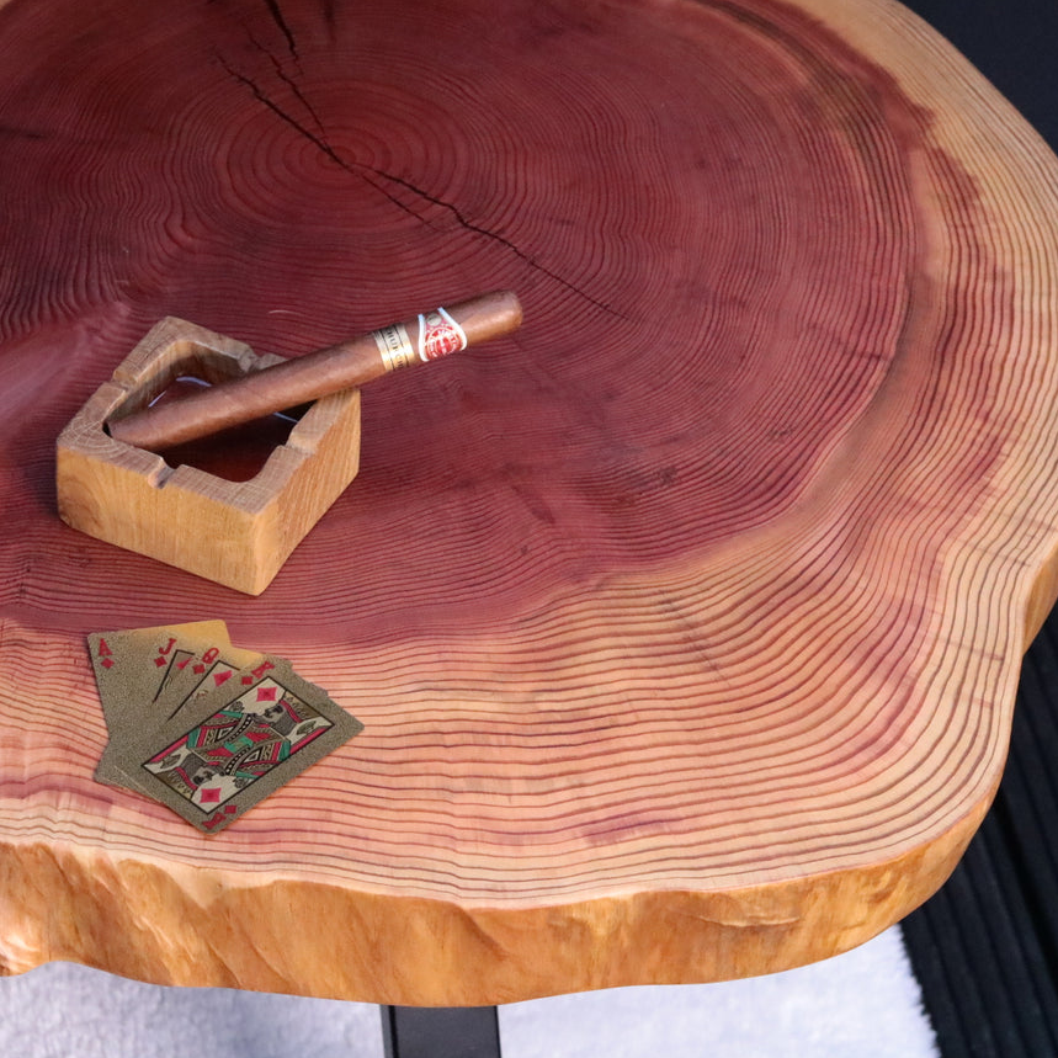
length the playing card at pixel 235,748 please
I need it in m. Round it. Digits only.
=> 0.09
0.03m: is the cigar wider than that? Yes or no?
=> No.
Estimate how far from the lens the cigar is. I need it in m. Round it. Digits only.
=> 1.09
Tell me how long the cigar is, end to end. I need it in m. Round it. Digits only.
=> 0.18
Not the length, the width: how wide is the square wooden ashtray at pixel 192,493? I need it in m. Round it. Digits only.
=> 0.10
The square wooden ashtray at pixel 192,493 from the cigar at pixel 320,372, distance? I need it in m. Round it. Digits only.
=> 0.08
